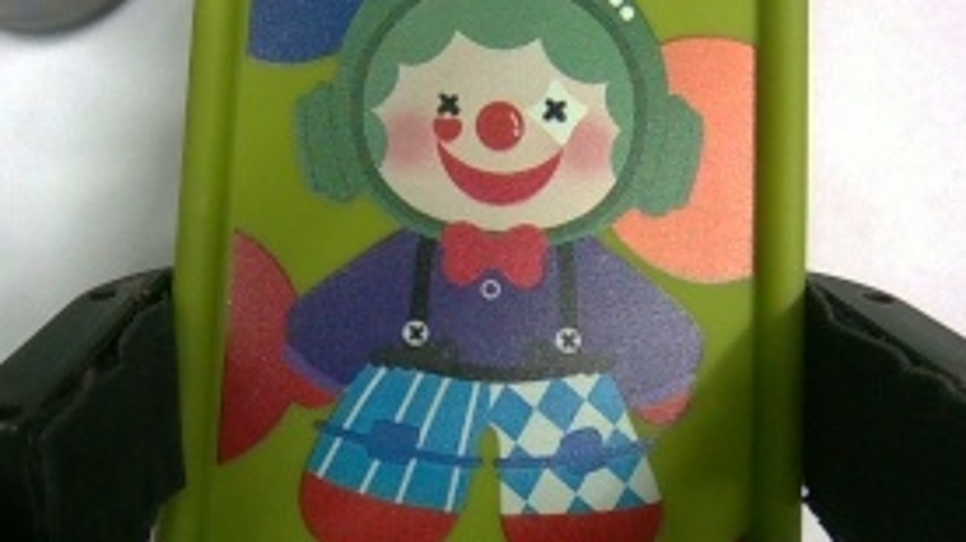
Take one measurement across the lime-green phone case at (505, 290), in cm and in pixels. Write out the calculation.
Actual size ≈ 6.8 cm
Edges: (176, 290), (799, 290)
Size in the image = 799 − 176 = 623 px
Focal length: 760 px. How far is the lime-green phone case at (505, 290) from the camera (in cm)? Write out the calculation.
Depth = focal length × actual size ÷ size in the image = 760 × 6.8 ÷ 623 = 8.3 cm
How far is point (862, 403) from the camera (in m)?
0.072
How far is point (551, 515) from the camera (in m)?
0.082
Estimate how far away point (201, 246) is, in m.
0.084
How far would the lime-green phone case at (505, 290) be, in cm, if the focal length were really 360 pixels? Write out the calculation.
Depth = focal length × actual size ÷ size in the image = 360 × 6.8 ÷ 623 = 3.9 cm
